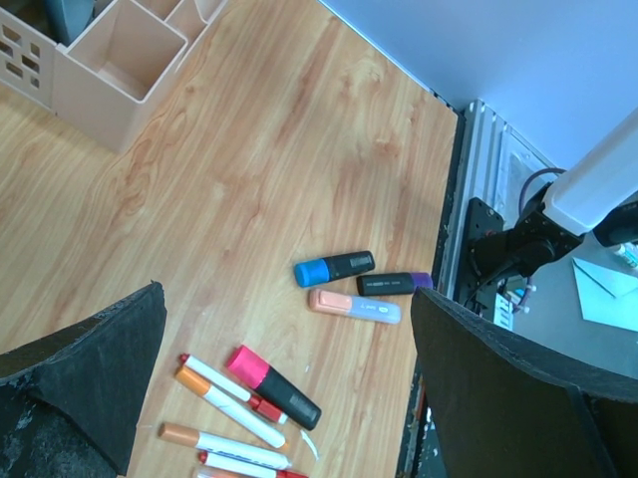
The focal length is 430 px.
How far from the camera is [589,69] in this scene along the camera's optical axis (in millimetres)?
684

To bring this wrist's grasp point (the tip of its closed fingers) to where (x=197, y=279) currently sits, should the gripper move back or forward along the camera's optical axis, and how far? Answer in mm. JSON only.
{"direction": "forward", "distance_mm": 250}

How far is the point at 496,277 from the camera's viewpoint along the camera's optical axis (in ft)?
1.971

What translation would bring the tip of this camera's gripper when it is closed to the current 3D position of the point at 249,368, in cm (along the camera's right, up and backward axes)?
(-5.2, -9.9, -23.6)

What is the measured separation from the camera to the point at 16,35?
11.83 inches

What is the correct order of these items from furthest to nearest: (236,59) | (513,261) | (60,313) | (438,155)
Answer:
(438,155), (513,261), (236,59), (60,313)

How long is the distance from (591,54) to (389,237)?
0.433 meters

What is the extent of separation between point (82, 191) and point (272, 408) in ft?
0.846

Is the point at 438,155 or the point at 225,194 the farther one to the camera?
the point at 438,155

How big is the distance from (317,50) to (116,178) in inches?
13.30

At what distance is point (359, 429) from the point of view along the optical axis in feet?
1.469

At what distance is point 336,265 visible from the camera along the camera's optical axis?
1.553 feet

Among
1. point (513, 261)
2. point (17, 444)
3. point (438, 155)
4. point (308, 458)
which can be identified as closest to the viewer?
point (17, 444)

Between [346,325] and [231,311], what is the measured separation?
13.5 cm

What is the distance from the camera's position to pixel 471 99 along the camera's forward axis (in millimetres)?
782

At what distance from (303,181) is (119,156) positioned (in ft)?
0.665

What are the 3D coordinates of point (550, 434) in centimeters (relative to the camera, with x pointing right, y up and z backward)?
(3.8, -3.2, -7.3)

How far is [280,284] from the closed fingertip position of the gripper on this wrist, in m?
0.300

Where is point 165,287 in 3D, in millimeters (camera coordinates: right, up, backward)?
(-138, -44, -380)

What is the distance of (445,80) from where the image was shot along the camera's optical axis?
76.3cm

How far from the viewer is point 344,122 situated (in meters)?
0.570

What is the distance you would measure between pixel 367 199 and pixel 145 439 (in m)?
0.363

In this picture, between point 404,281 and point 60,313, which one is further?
point 404,281

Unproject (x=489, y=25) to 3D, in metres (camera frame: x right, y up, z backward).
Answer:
(0.257, 0.323, -0.666)

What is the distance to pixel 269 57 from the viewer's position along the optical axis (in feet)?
1.748

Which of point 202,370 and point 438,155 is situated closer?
point 202,370

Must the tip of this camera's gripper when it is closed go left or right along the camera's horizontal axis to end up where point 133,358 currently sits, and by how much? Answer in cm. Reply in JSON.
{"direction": "left", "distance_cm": 4.0}
